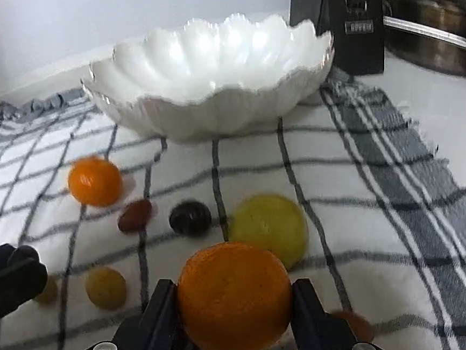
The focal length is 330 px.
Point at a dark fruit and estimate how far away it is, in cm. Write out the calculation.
Location: (190, 218)
Endpoints: (168, 218), (212, 218)
Apparent size = 212 - 168 = 44 px
Physical size: about 3.0 cm
Depth = focal length * physical size / apparent size = 330 * 3.0 / 44 = 22.5 cm
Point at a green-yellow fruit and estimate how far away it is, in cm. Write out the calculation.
Location: (272, 229)
Endpoints: (236, 207), (308, 244)
Apparent size = sqrt((308 - 236)^2 + (244 - 207)^2) = 81 px
Physical size: about 4.7 cm
Depth = focal length * physical size / apparent size = 330 * 4.7 / 81 = 19.1 cm
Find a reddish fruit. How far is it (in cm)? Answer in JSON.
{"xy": [136, 216], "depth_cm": 23.9}
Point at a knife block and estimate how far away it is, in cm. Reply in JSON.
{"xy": [358, 5], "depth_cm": 34.4}
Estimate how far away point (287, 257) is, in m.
0.183
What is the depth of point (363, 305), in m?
0.175
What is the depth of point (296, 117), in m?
0.333
